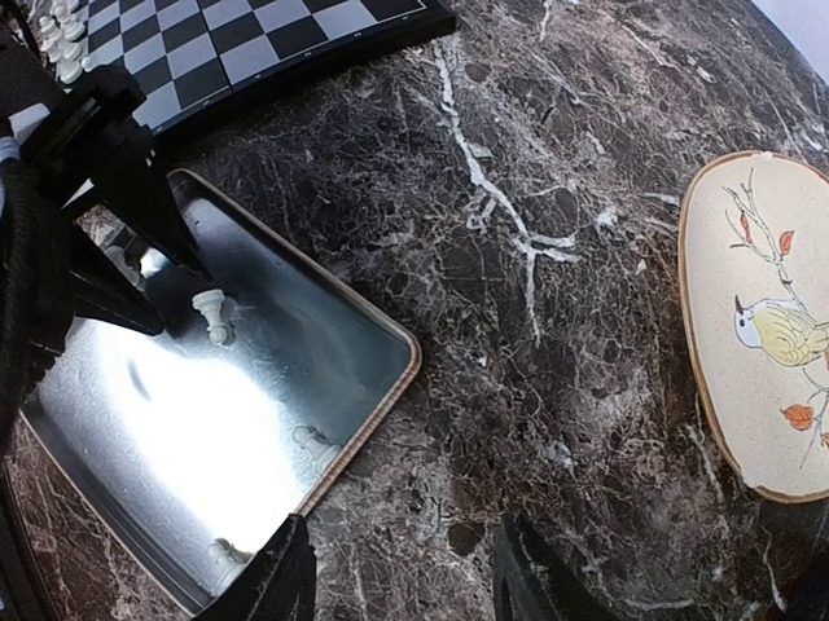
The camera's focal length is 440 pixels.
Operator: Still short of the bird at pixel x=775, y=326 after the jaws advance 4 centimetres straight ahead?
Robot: Yep
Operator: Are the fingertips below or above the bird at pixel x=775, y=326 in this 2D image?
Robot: The fingertips appear below the bird at pixel x=775, y=326 in the 2D image.
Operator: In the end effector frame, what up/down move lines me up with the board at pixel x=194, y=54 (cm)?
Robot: Go 13.6 centimetres up.
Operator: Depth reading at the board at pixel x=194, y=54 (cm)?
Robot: Looks like 23.0 centimetres.
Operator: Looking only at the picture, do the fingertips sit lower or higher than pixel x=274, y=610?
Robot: The fingertips are higher in the picture.
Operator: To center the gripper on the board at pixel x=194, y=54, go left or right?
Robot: Left!
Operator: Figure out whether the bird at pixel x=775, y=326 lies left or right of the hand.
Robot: Easy: right.
